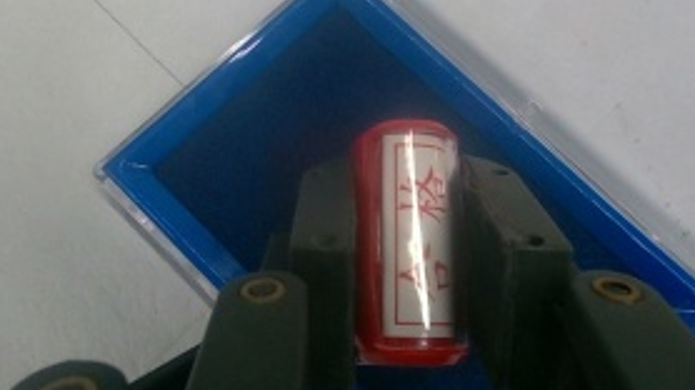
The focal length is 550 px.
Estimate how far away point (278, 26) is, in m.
0.143
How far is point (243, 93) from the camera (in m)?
0.140
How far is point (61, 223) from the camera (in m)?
0.144
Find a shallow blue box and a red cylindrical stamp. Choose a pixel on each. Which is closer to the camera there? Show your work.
Shallow blue box: at (336, 68), depth ≈ 14.4 cm
Red cylindrical stamp: at (403, 156), depth ≈ 9.3 cm
Compare the depths: 9.3 < 14.4
Answer: red cylindrical stamp
